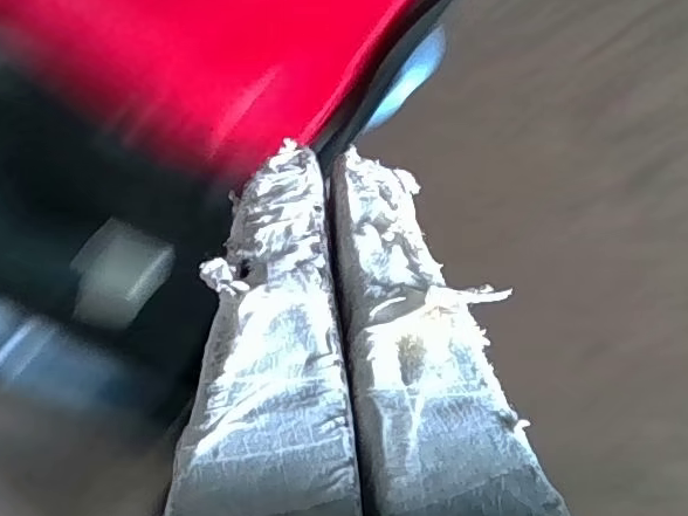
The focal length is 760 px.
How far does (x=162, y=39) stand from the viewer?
276mm

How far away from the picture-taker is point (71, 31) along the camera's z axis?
0.886ft

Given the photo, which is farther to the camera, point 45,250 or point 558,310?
point 558,310

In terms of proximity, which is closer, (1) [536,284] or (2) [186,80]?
(2) [186,80]

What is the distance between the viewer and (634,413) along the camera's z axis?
0.544 m

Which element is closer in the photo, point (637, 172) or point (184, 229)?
point (184, 229)

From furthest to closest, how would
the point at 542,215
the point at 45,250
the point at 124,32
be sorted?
the point at 542,215 → the point at 45,250 → the point at 124,32

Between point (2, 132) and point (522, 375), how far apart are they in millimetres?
380

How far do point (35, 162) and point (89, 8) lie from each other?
8.3 centimetres

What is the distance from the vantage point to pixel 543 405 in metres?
0.557

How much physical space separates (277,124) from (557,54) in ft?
0.615

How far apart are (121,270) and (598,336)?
1.026 feet

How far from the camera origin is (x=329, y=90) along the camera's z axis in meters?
0.287

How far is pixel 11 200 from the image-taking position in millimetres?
340

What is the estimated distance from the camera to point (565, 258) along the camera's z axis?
475 millimetres

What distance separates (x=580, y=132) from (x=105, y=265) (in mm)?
260

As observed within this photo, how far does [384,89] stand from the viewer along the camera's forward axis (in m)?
0.296

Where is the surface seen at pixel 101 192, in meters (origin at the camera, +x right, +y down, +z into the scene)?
(-0.108, -0.029, 0.325)

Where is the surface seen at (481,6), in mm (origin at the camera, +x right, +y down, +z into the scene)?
(69, -129, 390)

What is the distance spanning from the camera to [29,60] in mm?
281

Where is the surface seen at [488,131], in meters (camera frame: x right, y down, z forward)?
(0.080, -0.071, 0.432)

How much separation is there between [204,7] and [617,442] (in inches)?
17.27

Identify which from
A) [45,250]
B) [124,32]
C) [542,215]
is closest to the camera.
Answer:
[124,32]
